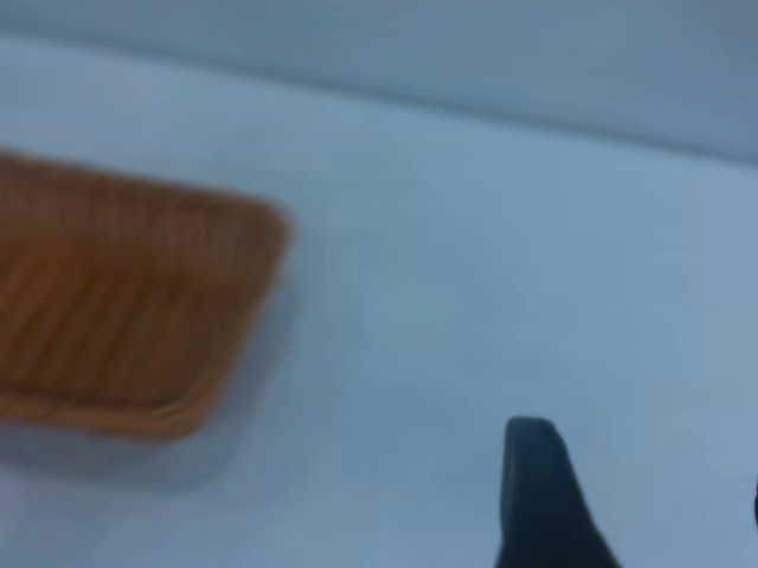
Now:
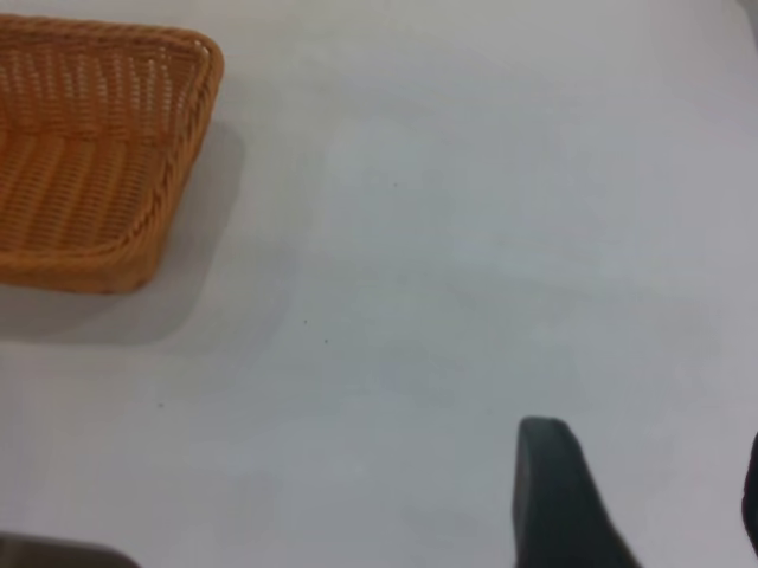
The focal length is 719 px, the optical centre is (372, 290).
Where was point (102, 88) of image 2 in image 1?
[177, 242]
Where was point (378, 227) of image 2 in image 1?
[420, 386]
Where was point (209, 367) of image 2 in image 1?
[251, 519]
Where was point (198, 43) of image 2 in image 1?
[267, 215]
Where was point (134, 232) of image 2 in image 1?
[197, 393]
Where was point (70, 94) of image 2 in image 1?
[148, 245]
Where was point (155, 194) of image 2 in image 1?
[219, 356]
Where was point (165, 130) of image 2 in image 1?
[229, 282]
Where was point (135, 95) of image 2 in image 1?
[206, 250]
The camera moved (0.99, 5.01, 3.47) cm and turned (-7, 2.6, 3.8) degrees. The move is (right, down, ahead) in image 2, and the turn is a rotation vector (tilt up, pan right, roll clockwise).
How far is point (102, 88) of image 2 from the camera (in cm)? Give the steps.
In image 1: (177, 242)
Lens distortion: small
With the camera's turn undone = (177, 242) rotated by (7, -2.6, -3.8) degrees = (132, 166)
Disparity in y = 166 − 88 = 78 px
Pixels from centre = 166 − 290 = -124 px
Depth = (focal length × move down − pixels from centre × move ahead) / disparity = (719 × 5.01 − (-124) × 3.47) / 78 = (3602.19 − (-430.28)) / 78 = 4032.47 / 78 = 51.7 cm
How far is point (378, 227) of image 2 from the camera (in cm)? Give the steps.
In image 1: (420, 386)
Lens distortion: small
With the camera's turn undone = (420, 386) rotated by (7, -2.6, -3.8) degrees = (390, 295)
Disparity in y = 295 − 227 = 68 px
Pixels from centre = 295 − 290 = 5 px
Depth = (focal length × move down − pixels from centre × move ahead) / disparity = (719 × 5.01 − 5 × 3.47) / 68 = (3602.19 − 17.35) / 68 = 3584.84 / 68 = 52.7 cm
